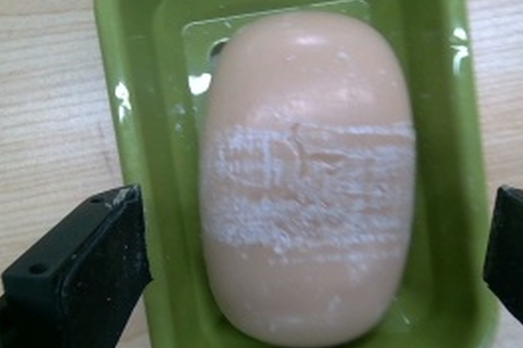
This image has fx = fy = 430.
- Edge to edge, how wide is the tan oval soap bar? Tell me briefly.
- roughly 54 mm
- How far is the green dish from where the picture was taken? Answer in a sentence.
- That's 127 mm.
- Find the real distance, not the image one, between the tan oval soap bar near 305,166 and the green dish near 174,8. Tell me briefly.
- Estimated: 64 mm.
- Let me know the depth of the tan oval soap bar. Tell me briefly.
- About 105 mm.
